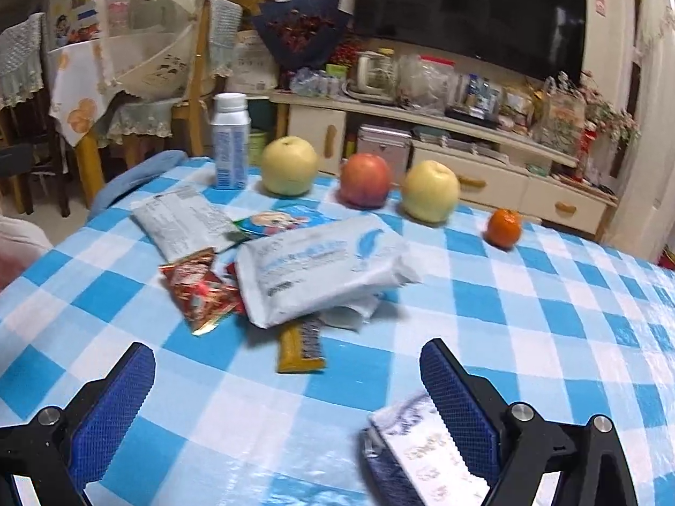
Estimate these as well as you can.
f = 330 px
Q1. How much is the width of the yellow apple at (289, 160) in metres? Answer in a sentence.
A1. The true width of the yellow apple at (289, 160) is 0.078m.

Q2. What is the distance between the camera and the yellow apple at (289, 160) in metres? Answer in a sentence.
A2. From the viewpoint of this photo, the yellow apple at (289, 160) is 0.420m away.

